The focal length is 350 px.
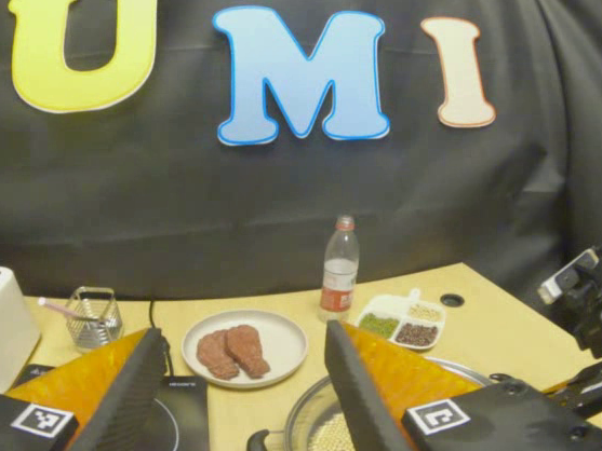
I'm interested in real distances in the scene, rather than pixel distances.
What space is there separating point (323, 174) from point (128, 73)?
431mm

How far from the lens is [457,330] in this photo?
0.571m

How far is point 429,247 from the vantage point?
2.572 feet

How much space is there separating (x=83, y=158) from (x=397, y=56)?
0.682 metres

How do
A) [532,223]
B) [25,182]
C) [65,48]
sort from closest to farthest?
[65,48], [25,182], [532,223]

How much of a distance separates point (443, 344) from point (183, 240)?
0.538 metres

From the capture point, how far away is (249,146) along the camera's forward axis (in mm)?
610

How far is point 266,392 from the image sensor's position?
18.29 inches

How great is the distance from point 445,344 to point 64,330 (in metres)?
0.710

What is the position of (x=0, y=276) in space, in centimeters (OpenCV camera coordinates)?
(-49.9, 12.6, 42.0)

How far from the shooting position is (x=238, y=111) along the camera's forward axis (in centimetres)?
58.7

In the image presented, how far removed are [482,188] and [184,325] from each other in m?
0.740

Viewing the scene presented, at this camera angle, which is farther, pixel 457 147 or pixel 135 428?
pixel 457 147

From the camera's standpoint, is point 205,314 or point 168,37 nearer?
point 168,37

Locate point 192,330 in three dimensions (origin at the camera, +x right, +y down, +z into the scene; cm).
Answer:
(-17.9, 21.5, 56.0)

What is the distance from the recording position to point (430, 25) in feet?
2.095

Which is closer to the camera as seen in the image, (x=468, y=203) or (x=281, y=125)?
(x=281, y=125)

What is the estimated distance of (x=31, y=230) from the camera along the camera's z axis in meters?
0.562

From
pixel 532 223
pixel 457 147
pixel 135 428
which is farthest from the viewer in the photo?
pixel 532 223

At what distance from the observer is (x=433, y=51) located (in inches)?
25.77

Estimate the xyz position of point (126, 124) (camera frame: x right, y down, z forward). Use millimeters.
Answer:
(-311, -203, 540)

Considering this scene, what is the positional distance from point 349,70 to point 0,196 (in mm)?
787

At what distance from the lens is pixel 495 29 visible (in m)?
0.695
